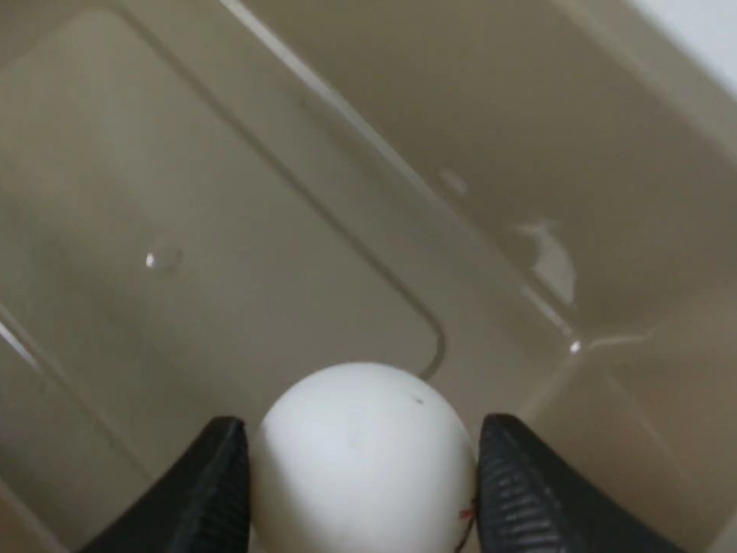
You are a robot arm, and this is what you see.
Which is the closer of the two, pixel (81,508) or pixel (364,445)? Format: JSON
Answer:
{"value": "pixel (364,445)"}
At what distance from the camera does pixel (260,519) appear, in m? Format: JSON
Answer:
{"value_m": 0.109}
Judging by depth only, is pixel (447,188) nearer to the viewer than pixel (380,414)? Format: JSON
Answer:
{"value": false}
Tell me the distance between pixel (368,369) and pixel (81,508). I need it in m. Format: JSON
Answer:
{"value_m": 0.128}
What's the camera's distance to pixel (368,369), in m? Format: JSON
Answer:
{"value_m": 0.121}
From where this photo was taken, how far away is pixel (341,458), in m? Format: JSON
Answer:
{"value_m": 0.105}
